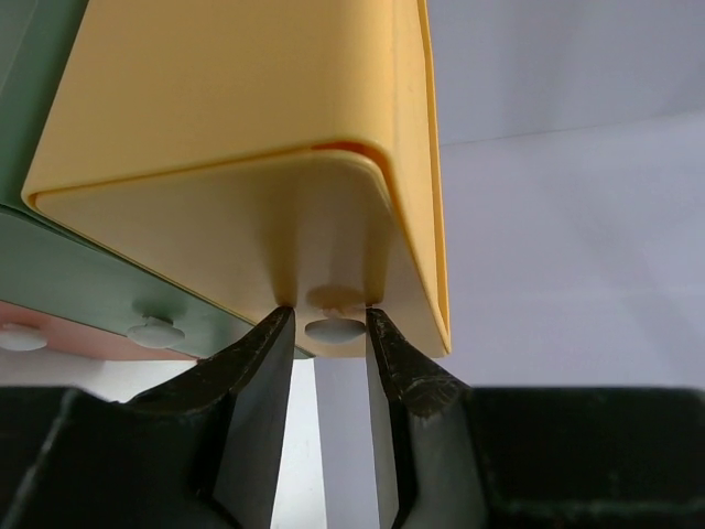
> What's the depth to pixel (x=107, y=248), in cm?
Close to 10.1 cm.
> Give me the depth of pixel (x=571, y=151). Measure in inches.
Roughly 25.0 in from the viewpoint.
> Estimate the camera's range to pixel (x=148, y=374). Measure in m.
0.319 m or so.
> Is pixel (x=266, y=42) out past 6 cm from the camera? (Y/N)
Y
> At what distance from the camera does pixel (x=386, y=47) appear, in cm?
7.2 cm.
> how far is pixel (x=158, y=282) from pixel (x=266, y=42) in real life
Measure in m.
Close to 0.078 m.
